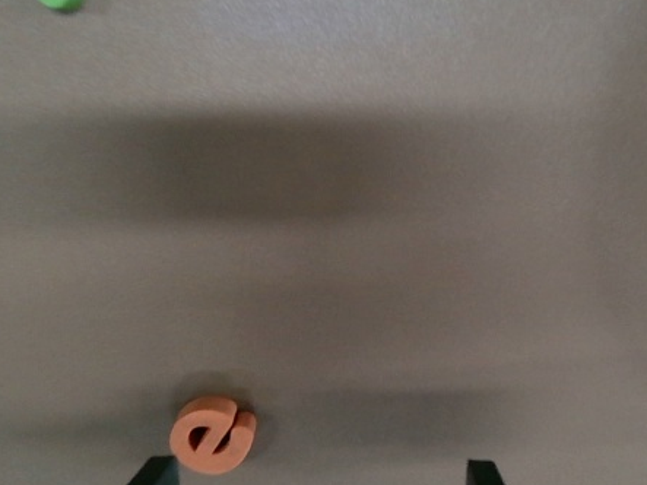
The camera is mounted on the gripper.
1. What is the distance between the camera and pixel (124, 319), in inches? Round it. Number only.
7
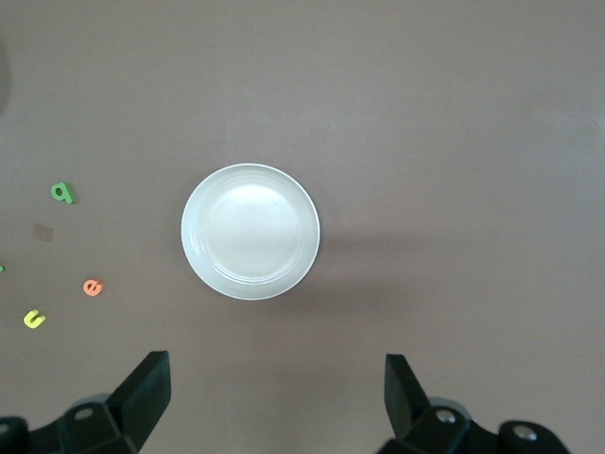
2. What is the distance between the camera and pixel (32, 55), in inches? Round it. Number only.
20
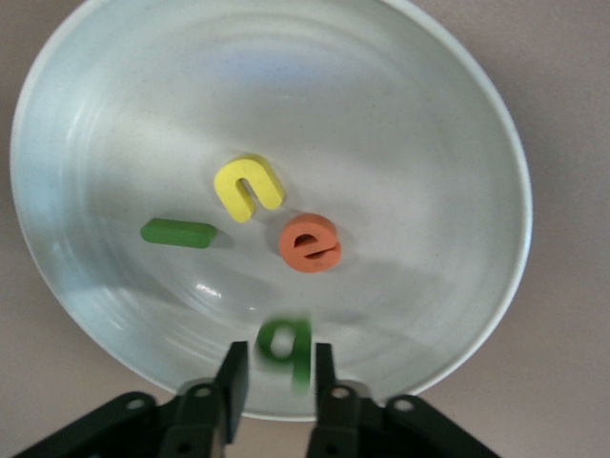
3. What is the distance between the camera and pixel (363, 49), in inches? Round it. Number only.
5
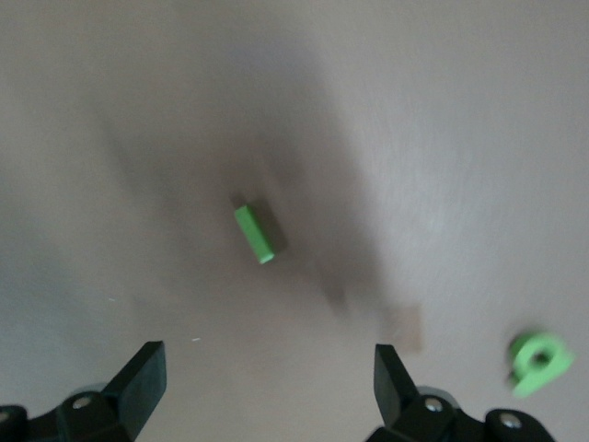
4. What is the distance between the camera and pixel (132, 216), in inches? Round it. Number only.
8
